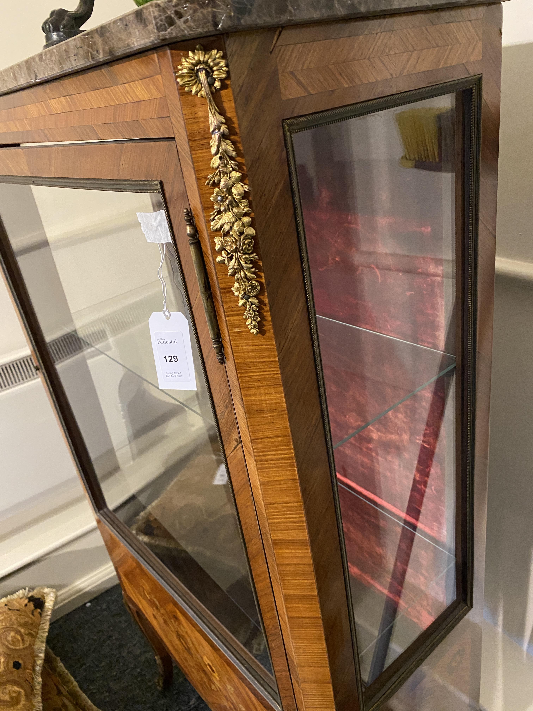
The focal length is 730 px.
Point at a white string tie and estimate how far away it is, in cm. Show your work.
Pixel: (163, 280)
Edges: (160, 242), (167, 319)
Apparent span = √((167 − 160)² + (319 − 242)²) = 77 px
Actual span ≈ 7.7 cm
Depth = focal length × actual span ÷ apparent span = 730 × 7.7 ÷ 77 = 73.0 cm
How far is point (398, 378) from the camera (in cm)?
80.8
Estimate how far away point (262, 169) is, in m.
0.55
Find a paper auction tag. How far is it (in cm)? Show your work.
Pixel: (172, 351)
Edges: (161, 311), (180, 389)
Apparent span = √((180 − 161)² + (389 − 311)²) = 80 px
Actual span ≈ 8.3 cm
Depth = focal length × actual span ÷ apparent span = 730 × 8.3 ÷ 80 = 75.7 cm
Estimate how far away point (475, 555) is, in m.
0.95
